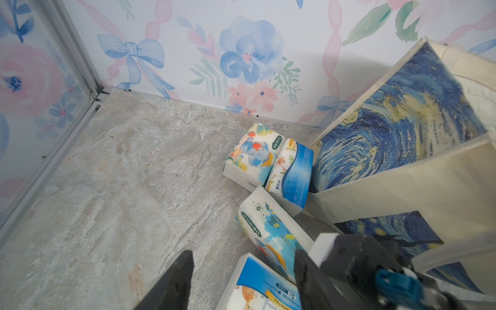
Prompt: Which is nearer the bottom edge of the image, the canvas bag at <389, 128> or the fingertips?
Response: the fingertips

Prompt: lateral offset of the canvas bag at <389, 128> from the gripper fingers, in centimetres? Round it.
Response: 20 cm to the right

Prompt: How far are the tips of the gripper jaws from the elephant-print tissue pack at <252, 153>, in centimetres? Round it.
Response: 28 cm

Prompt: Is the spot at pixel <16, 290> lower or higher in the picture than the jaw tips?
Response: lower

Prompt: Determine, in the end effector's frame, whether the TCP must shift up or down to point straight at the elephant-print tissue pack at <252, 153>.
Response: down

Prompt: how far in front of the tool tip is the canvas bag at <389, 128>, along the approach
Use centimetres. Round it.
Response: 17 cm

